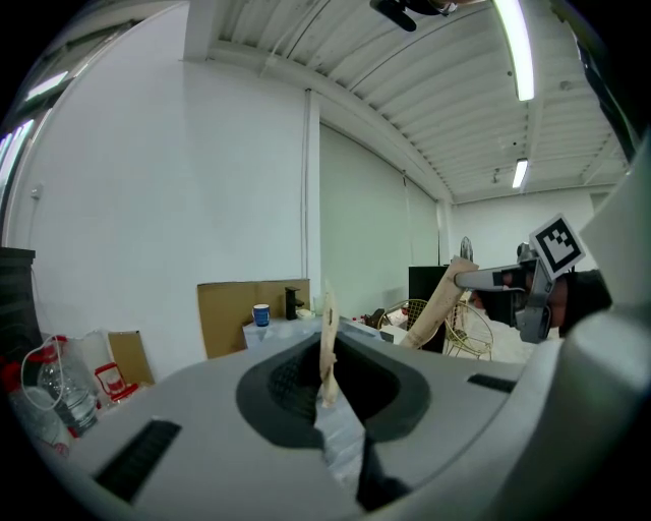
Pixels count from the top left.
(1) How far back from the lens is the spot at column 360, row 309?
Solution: It's roughly 1436 mm from the lens.
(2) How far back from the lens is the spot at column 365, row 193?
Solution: It's roughly 1572 mm from the lens.
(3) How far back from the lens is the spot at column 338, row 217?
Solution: It's roughly 1316 mm from the lens.
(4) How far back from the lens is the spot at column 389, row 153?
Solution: It's roughly 1859 mm from the lens.
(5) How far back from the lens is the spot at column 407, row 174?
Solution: It's roughly 2293 mm from the lens.
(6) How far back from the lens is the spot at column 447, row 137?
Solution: It's roughly 1624 mm from the lens.
